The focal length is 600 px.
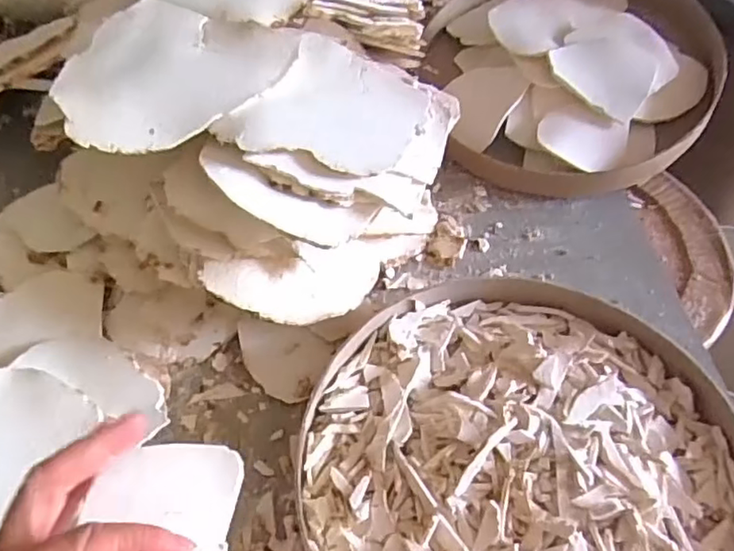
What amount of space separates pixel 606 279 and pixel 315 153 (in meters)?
0.286

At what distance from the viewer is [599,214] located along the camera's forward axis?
0.579 m

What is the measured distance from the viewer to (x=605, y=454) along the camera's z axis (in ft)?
1.273

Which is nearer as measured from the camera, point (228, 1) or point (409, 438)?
point (409, 438)

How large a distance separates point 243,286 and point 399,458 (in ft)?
0.542

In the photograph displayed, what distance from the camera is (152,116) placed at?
0.438 metres

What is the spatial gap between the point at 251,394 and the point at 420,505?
0.158 m

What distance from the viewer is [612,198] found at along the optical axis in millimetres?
589

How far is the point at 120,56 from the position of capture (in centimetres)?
46.8

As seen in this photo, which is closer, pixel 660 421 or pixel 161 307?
pixel 660 421

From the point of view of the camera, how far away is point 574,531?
360mm

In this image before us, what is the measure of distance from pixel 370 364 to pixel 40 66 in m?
0.379

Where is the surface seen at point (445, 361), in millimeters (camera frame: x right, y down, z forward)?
(61, 67, 459)

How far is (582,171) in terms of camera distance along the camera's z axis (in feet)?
1.811

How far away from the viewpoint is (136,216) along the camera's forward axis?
48.0cm

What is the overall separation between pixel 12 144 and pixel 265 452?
43.0cm

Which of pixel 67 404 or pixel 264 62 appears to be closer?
pixel 67 404

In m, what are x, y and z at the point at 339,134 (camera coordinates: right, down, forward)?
(-0.020, -0.103, 0.448)

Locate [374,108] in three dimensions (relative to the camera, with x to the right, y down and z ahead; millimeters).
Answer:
(6, -128, 468)

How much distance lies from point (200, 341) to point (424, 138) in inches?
9.35

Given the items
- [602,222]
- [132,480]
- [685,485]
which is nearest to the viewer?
[132,480]

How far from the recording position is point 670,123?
1.947ft

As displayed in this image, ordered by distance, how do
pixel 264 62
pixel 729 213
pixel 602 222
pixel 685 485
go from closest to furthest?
pixel 685 485
pixel 264 62
pixel 602 222
pixel 729 213
